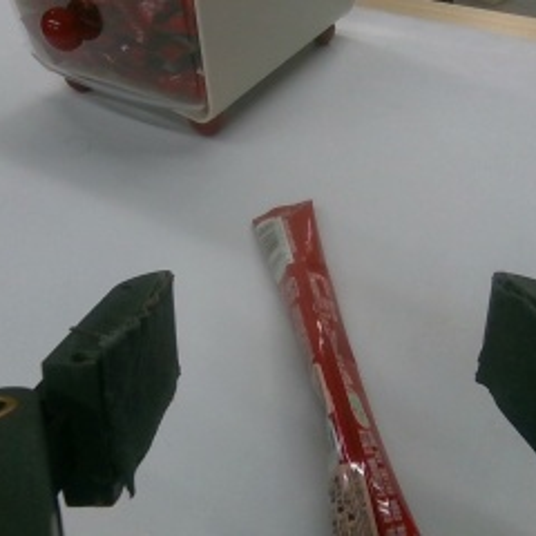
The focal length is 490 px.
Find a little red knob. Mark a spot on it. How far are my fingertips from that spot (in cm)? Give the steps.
Where the fingertips would meet: at (323, 296), depth ≈ 11.2 cm
Little red knob: at (61, 25), depth ≈ 20.6 cm
Ahead = object depth − fingertip depth = 20.6 − 11.2 = 9.4 cm
Right of the fingertips ≈ -10.4 cm
Down from the fingertips ≈ -11.0 cm
Total distance = √(ahead² + right² + down²) = √(9.4² + (-10.4)² + (-11.0)²) = 17.8 cm
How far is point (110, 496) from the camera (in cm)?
7.0
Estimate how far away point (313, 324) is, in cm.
15.4
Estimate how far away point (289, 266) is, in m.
0.172
